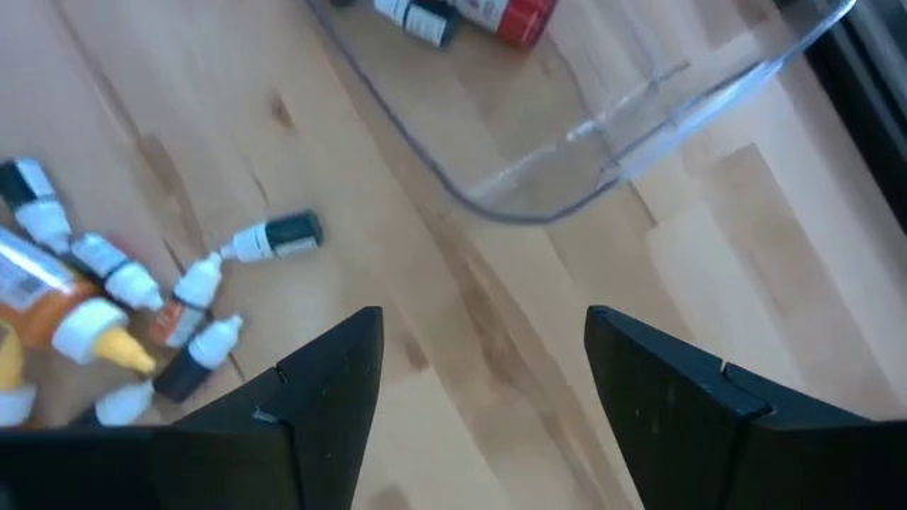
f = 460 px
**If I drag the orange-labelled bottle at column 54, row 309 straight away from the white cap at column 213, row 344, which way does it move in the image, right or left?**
Left.

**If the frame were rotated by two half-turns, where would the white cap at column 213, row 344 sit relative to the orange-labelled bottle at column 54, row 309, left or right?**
Right.

